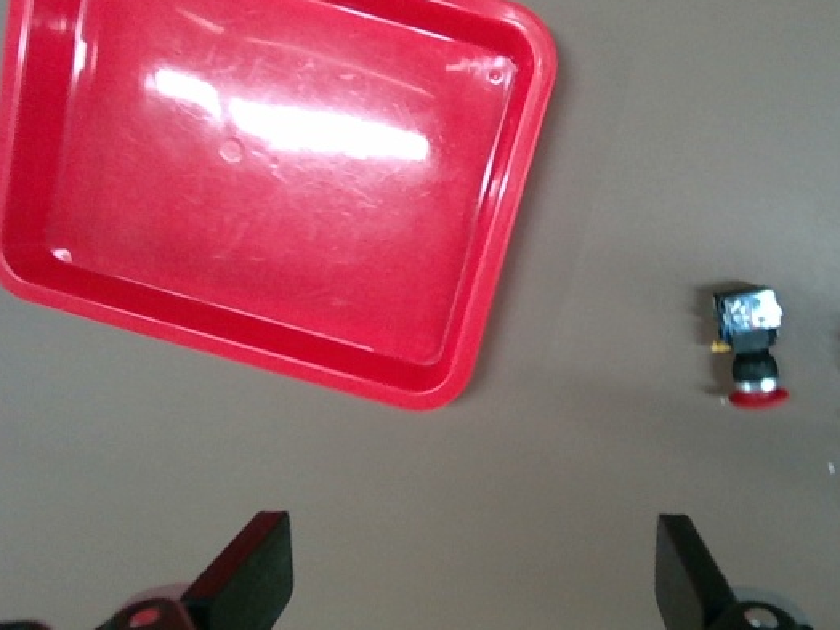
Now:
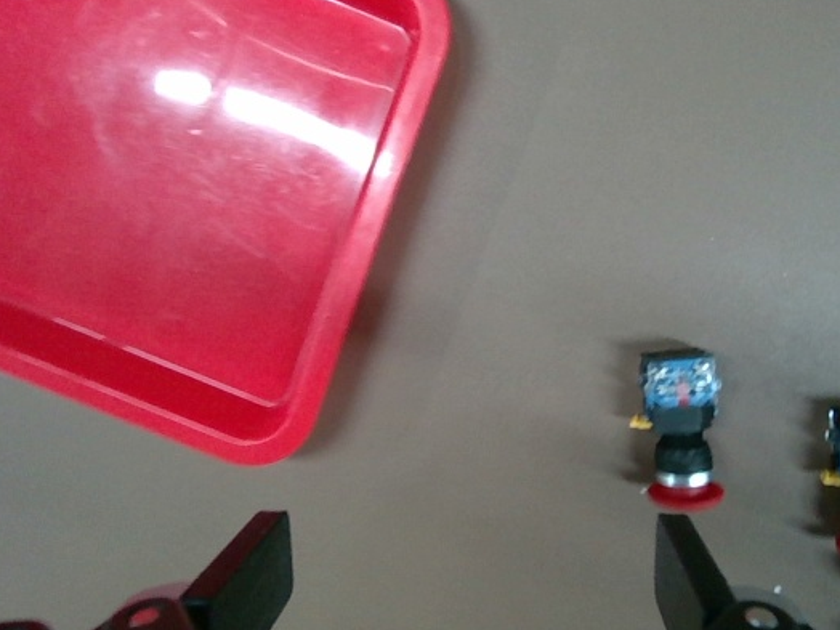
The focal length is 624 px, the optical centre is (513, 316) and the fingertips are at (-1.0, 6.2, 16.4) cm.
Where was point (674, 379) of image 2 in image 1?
[745, 310]
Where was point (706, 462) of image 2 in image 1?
[773, 371]
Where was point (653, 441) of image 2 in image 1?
[730, 360]
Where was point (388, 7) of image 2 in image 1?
[505, 45]
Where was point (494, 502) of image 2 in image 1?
[608, 421]
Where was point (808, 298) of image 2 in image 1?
out of view
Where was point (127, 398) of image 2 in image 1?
[320, 368]
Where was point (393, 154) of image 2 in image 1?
[520, 161]
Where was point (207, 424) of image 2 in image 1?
[385, 382]
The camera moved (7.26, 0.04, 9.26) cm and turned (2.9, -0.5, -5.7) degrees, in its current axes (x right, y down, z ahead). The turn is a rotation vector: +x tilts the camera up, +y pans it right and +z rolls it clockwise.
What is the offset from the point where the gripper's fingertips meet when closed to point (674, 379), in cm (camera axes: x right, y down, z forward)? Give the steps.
Same point in image 1: (745, 310)
Lens distortion: small
With the camera's turn undone = (745, 310) rotated by (-2.9, 0.5, 5.7) degrees = (749, 365)
Shift in x = 749 - 674 = 75 px
Pixels from centre = 749 - 513 = 236 px
Depth = (focal length * move right - pixels from centre * move ahead) / shift = (624 * 7.26 - 236 * 9.26) / 75 = (4530.24 - 2185.36) / 75 = 2344.88 / 75 = 31.3 cm
Right of the camera = (x - centre x) * depth / focal length = (674 - 513) * 31.3 / 624 = 8.1 cm
Down from the camera = (y - centre y) * depth / focal length = (379 - 316) * 31.3 / 624 = 3.2 cm
From the fingertips = (right, down, depth) - fingertips = (8.1, 3.2, 31.3) - (-1.0, 6.2, 16.4) = (9.1, -3.0, 14.9) cm
Between the fingers? no
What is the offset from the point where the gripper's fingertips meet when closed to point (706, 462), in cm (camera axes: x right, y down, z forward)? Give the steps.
Same point in image 1: (773, 371)
Lens distortion: small
With the camera's turn undone = (773, 371) rotated by (-2.9, 0.5, 5.7) degrees = (773, 429)
Shift in x = 773 - 706 = 67 px
Pixels from centre = 773 - 513 = 260 px
Depth = (focal length * move right - pixels from centre * move ahead) / shift = (624 * 7.26 - 260 * 9.26) / 67 = (4530.24 - 2407.6) / 67 = 2122.64 / 67 = 31.7 cm
Right of the camera = (x - centre x) * depth / focal length = (706 - 513) * 31.7 / 624 = 9.8 cm
Down from the camera = (y - centre y) * depth / focal length = (462 - 316) * 31.7 / 624 = 7.4 cm
From the fingertips = (right, down, depth) - fingertips = (9.8, 7.4, 31.7) - (-1.0, 6.2, 16.4) = (10.8, 1.2, 15.3) cm
Between the fingers? no
